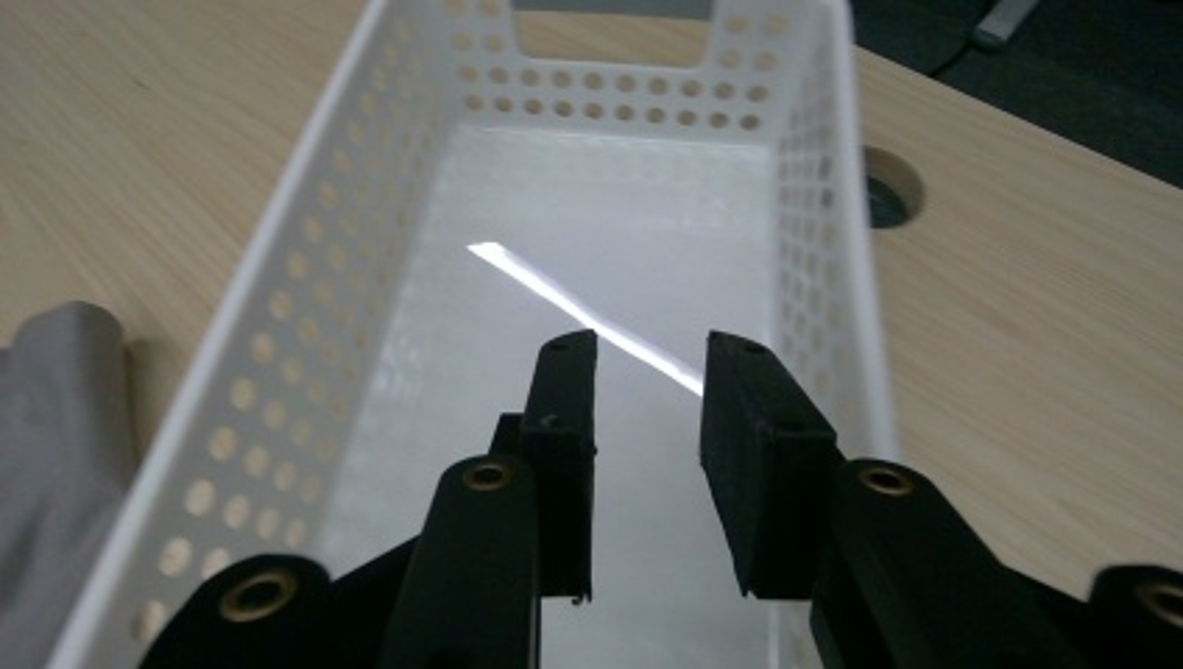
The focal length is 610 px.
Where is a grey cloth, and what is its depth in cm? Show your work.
Pixel: (68, 455)
Edge pixels: (66, 305), (66, 617)
Size in the image = 617 - 305 = 312 px
True size: about 10.3 cm
Distance from the camera = focal length * true size / size in the image = 610 * 10.3 / 312 = 20.1 cm
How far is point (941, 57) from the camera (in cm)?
128.8
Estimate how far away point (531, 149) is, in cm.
28.6
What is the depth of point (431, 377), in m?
0.23
